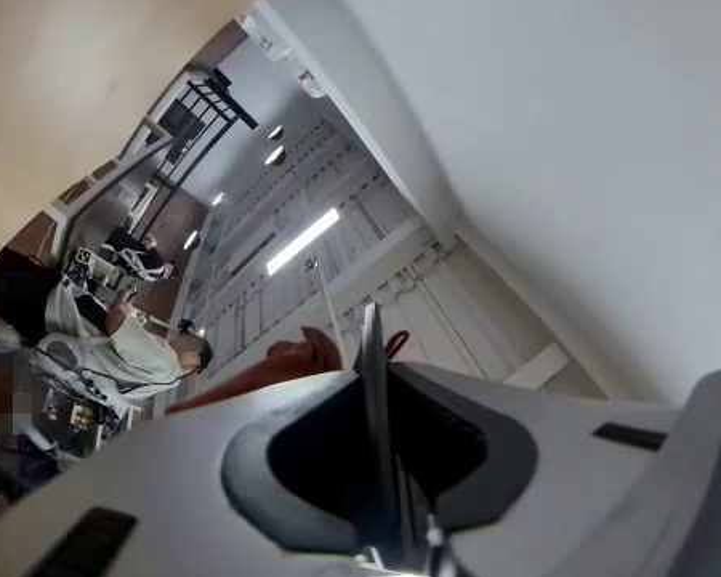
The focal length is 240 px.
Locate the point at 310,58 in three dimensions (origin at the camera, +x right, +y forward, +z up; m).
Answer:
(-0.286, 0.919, 1.209)

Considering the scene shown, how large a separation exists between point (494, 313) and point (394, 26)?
1959mm

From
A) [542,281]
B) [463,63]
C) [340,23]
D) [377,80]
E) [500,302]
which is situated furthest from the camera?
[500,302]

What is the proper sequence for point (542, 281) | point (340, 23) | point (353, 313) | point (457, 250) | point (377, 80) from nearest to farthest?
point (340, 23), point (377, 80), point (542, 281), point (457, 250), point (353, 313)

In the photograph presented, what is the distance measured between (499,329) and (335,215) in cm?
202.7

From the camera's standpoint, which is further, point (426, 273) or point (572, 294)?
point (426, 273)

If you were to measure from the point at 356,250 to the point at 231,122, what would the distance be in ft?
8.67

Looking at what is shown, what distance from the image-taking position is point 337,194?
378.7 cm

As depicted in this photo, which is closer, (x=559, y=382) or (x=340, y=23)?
(x=340, y=23)

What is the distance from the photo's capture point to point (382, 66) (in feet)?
3.05

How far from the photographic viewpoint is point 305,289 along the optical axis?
3.39 m

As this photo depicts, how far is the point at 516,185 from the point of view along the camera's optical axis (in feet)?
2.64

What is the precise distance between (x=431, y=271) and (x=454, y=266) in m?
0.23

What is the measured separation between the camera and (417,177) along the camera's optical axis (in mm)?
1538

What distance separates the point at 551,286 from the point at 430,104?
117.2 centimetres

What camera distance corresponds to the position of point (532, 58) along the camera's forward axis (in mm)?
304

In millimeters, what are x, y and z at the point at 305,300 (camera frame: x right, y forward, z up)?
(-753, 3288, -174)

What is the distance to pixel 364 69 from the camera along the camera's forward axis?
3.102ft

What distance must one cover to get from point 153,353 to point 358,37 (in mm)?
1713

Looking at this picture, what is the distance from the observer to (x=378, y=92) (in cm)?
105.3

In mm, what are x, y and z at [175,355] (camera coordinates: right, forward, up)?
(-814, 933, -322)

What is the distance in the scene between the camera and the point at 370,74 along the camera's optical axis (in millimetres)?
970

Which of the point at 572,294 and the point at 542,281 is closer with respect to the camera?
the point at 572,294
